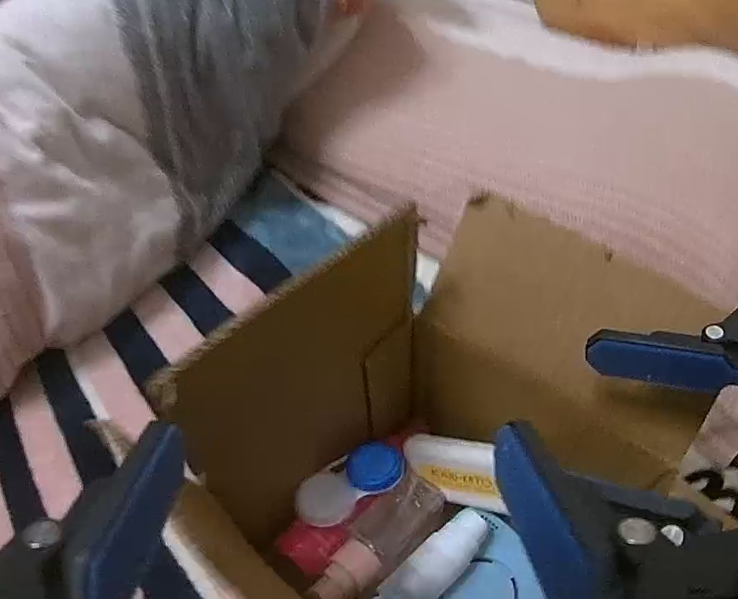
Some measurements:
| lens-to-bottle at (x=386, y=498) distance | 26.2 centimeters |
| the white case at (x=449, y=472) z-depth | 26.4 centimeters |
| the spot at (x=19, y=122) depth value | 29.7 centimeters |
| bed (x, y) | (x=20, y=438) |
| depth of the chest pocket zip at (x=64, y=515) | no chest pocket zip in this image |
